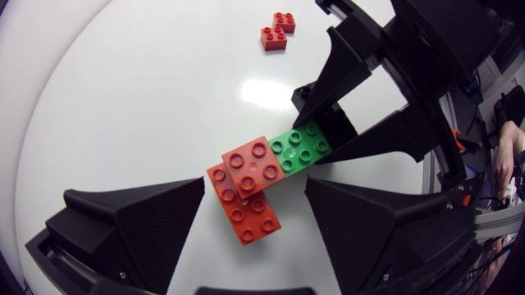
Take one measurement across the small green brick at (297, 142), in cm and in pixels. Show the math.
Physical size ≈ 3.1 cm
Opposite edges: (290, 129), (310, 165)
Apparent size = √((310 − 290)² + (165 − 129)²) = 41 px
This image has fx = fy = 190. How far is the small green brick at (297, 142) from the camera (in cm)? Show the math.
Depth = focal length × physical size / apparent size = 190 × 3.1 / 41 = 14.4 cm
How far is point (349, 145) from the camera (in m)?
0.109
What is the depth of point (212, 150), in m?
0.198
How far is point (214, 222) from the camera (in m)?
0.171
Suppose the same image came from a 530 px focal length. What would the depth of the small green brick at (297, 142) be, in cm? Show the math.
Depth = focal length × physical size / apparent size = 530 × 3.1 / 41 = 40.1 cm
